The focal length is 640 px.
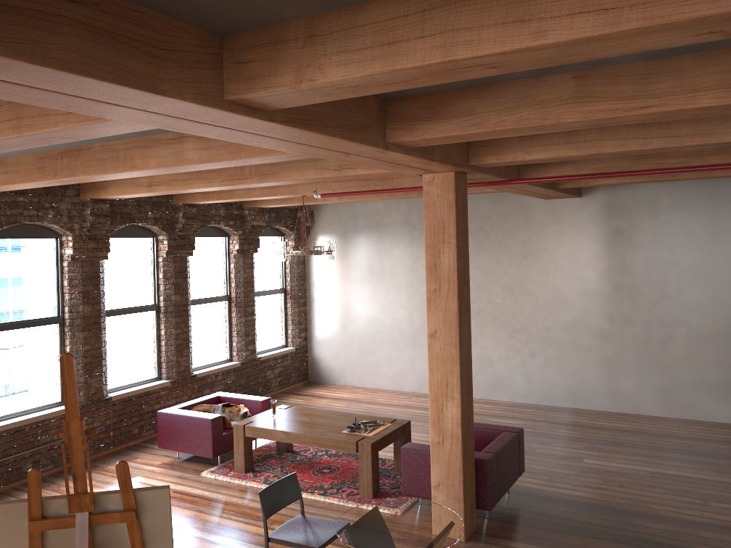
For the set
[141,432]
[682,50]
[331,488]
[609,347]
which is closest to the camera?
[682,50]

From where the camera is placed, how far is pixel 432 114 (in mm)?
3779

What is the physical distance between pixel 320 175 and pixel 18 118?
294cm

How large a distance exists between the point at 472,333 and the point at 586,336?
1740mm

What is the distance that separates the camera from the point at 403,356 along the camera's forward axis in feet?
35.7

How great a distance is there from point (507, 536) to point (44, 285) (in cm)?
570

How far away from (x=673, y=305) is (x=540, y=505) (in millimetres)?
4079

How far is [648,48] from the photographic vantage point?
2.08 m

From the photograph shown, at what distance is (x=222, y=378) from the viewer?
985 cm

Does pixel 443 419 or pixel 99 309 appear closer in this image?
pixel 443 419

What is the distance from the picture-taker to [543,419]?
8.99 metres

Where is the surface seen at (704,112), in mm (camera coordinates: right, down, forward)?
(1729, -822, 3236)

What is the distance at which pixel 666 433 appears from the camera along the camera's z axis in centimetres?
818

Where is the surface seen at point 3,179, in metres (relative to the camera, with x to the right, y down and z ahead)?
(-3.34, -0.87, 5.90)

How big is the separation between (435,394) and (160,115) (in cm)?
354

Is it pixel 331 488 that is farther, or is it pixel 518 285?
pixel 518 285

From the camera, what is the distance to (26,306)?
24.0 feet

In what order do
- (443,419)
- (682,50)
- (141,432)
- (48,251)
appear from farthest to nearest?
(141,432), (48,251), (443,419), (682,50)

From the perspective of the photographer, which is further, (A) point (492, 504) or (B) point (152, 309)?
(B) point (152, 309)

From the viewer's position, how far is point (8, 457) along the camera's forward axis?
6.93 meters

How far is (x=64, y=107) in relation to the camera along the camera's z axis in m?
2.54

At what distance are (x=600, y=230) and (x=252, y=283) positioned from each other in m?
5.41

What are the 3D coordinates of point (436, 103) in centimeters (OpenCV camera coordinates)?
(42, -101, 376)
